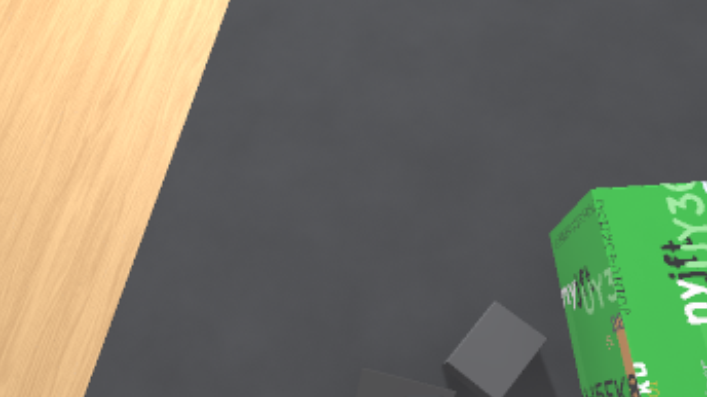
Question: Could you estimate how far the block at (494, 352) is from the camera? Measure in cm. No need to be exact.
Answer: approximately 28 centimetres

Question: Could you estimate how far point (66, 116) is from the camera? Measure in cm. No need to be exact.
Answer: approximately 140 centimetres

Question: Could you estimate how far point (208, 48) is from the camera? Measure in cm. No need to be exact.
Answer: approximately 149 centimetres

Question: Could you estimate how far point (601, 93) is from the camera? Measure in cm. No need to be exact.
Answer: approximately 37 centimetres

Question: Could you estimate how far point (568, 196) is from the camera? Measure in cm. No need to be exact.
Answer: approximately 34 centimetres

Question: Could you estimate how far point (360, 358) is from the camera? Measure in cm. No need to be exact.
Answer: approximately 29 centimetres

